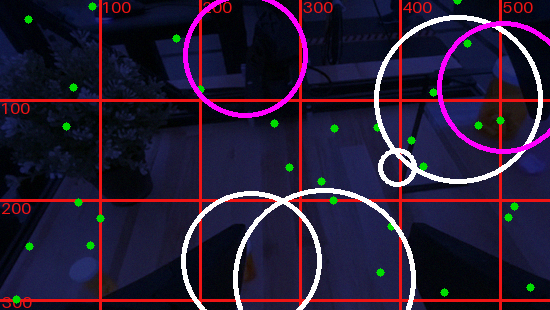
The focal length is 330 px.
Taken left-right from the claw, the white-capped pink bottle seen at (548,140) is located 187 mm to the right.
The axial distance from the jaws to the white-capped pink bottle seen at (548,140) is 155 mm.
